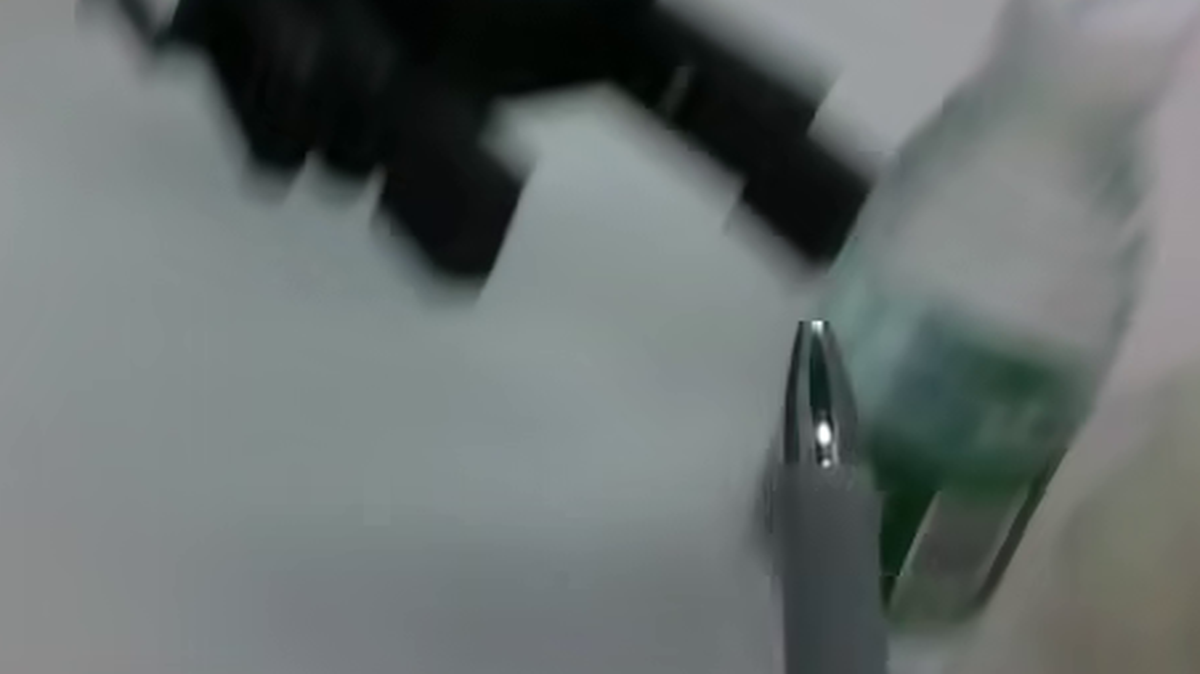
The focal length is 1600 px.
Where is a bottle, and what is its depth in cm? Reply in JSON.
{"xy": [983, 285], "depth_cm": 31.0}
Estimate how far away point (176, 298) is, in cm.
45.5
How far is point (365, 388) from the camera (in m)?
0.438
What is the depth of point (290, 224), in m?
0.485
